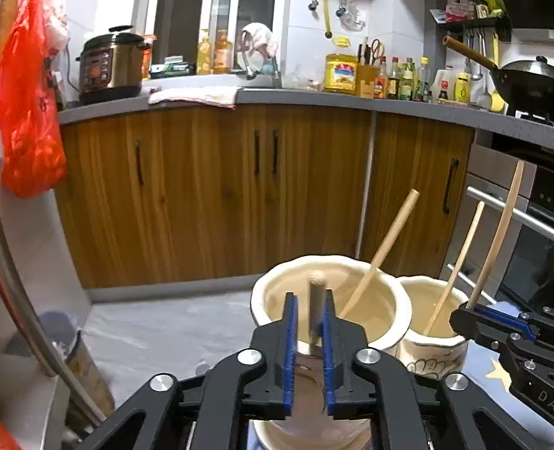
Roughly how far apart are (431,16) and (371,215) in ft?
3.688

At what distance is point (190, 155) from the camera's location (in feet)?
2.947

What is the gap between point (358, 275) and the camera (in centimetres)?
17.0

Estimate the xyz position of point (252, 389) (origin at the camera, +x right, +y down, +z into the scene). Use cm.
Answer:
(-0.8, 4.5, 7.0)

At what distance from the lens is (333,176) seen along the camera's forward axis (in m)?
1.048

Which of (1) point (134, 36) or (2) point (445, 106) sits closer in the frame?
(2) point (445, 106)

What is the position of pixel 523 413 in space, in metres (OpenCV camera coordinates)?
(0.248, 0.199, 0.162)

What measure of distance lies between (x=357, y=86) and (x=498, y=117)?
3.154 ft

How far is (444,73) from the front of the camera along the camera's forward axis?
3.485 feet

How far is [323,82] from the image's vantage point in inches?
51.70

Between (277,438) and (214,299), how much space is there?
100.9 centimetres

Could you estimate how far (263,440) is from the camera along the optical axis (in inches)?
6.88

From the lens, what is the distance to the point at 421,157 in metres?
0.757

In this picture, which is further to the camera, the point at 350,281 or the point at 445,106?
the point at 445,106

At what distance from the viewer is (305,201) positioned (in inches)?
41.96

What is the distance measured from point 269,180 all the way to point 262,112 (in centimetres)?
23.9

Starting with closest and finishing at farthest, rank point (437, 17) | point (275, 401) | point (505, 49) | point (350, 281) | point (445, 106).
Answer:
point (275, 401), point (350, 281), point (445, 106), point (505, 49), point (437, 17)
